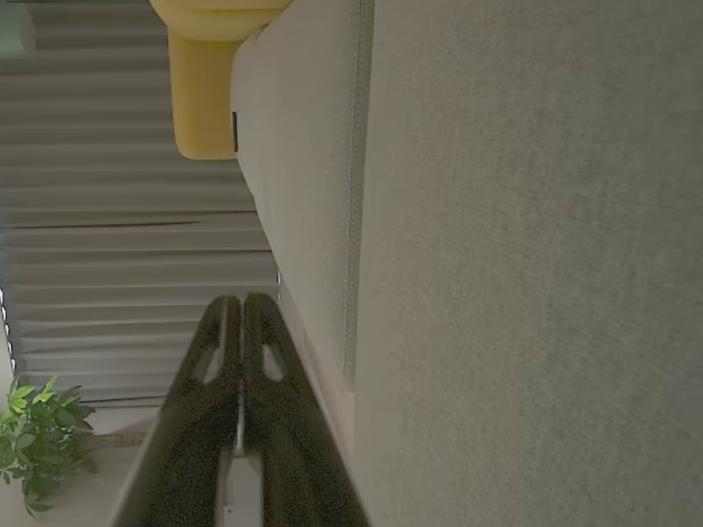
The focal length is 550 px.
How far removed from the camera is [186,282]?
13.373 feet

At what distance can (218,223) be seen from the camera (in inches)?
157.31

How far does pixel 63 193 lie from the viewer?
365.1cm

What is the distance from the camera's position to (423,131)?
301mm

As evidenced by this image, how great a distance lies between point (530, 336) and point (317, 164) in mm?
530

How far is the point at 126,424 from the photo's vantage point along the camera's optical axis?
3.974 meters

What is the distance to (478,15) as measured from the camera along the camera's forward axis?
0.244m

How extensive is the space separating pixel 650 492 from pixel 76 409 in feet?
12.516

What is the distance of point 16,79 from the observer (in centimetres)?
335.7

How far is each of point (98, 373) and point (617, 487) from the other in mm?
4562

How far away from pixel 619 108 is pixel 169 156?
12.776 ft

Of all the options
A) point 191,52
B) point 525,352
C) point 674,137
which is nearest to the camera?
point 674,137

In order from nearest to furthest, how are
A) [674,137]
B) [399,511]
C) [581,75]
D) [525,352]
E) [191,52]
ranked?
[674,137]
[581,75]
[525,352]
[399,511]
[191,52]

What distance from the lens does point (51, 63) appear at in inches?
132.99

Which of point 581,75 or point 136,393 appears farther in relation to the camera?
point 136,393

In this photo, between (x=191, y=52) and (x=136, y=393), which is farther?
(x=136, y=393)

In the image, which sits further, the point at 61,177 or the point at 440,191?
the point at 61,177

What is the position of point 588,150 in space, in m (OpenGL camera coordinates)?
(0.070, 0.034, -0.185)

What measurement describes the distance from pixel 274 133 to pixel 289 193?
0.210 m

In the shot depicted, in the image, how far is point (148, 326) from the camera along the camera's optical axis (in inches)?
162.13

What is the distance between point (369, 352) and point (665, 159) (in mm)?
278

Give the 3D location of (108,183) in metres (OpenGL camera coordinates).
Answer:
(-1.725, 0.579, -3.703)

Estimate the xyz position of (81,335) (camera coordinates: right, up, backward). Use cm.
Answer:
(-209.5, -57.0, -400.2)
